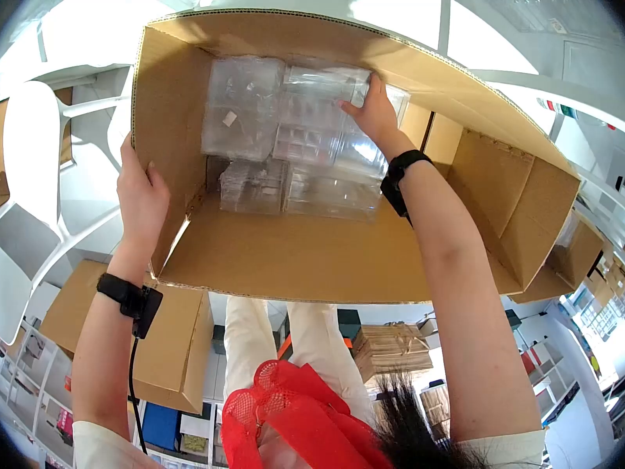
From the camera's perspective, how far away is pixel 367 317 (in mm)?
1256

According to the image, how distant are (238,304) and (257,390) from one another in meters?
0.328

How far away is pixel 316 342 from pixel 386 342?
0.865 metres

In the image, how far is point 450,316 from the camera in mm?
181

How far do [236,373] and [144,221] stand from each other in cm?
41.4

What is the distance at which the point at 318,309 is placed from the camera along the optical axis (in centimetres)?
50.7

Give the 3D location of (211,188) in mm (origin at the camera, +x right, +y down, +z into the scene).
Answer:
(-244, -110, 536)

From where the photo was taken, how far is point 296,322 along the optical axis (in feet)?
1.717

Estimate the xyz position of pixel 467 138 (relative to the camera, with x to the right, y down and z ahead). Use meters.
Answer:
(0.567, -0.352, 0.692)

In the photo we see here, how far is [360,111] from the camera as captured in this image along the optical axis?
1.176ft

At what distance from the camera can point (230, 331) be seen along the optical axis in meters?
0.585

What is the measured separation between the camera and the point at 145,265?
22.3cm

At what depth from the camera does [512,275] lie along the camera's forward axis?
1.583 feet

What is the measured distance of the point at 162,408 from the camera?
72.3cm

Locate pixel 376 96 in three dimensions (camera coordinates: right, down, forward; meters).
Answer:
(0.109, -0.236, 0.351)
